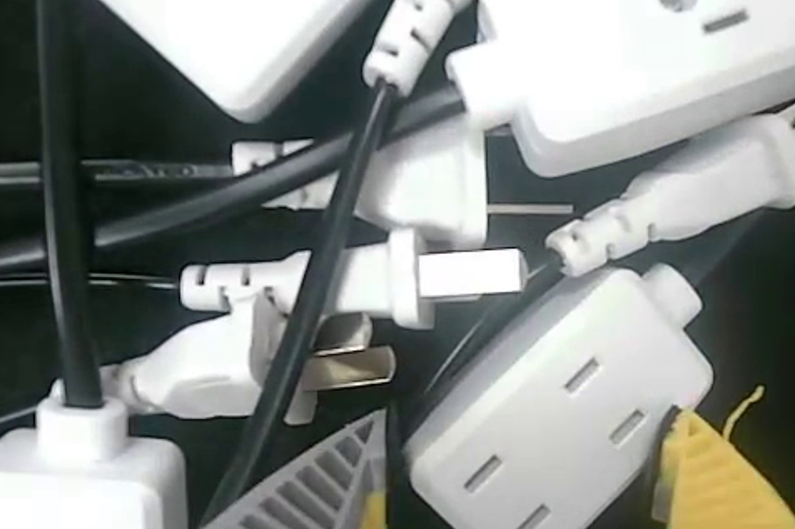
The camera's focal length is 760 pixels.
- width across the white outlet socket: 0.031 m
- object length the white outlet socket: 0.053 m
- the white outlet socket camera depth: 0.114 m
